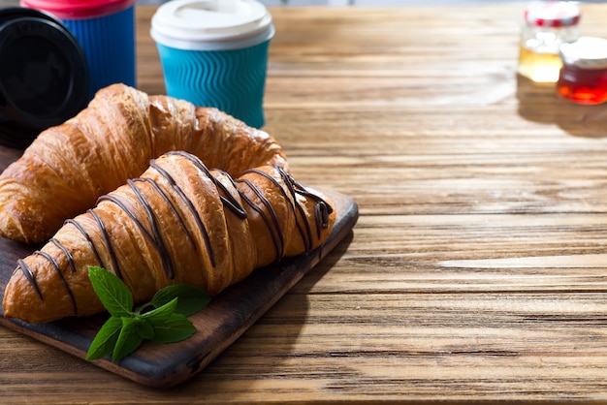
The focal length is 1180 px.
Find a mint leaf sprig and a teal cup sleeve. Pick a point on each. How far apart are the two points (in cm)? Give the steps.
Mint leaf sprig: at (143, 317), depth ≈ 58.0 cm
Teal cup sleeve: at (219, 78), depth ≈ 80.1 cm
Gap across the image ≈ 14.2 cm
Depth gap = 80.1 − 58.0 = 22.1 cm
Straight-line distance = √(gap across the image² + depth gap²) = √(14.2² + 22.1²) = 26.3 cm
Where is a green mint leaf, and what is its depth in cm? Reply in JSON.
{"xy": [185, 298], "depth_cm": 60.8}
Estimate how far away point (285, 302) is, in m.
0.639
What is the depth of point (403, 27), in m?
1.051
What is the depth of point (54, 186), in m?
0.670
